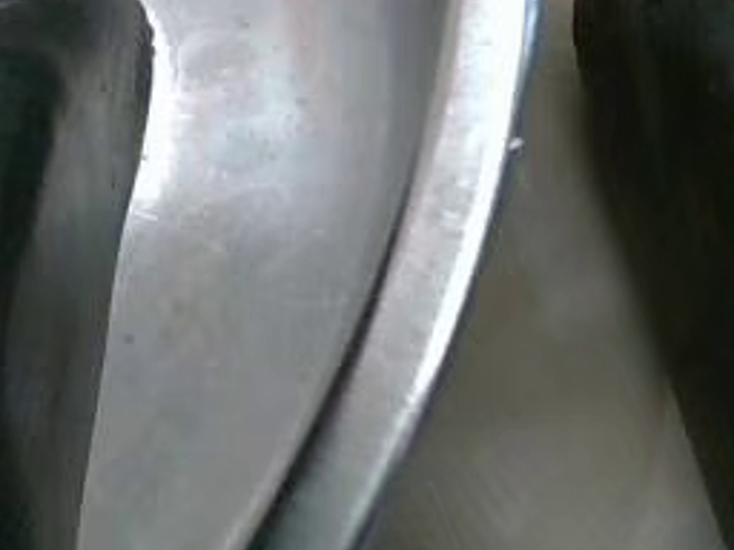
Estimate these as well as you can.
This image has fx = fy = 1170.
Compute the norm of the vector from the spot at pixel x=328, y=38 to the steel plate at x=245, y=38.
1.1 cm
What's the camera depth reading for the steel plate at x=245, y=38?
12.4 cm
Okay, the spot at pixel x=24, y=210 versus the spot at pixel x=207, y=78: which one's closer to the camera?
the spot at pixel x=24, y=210
Between the spot at pixel x=207, y=78 and the spot at pixel x=629, y=517, how far is it?
6.5 cm
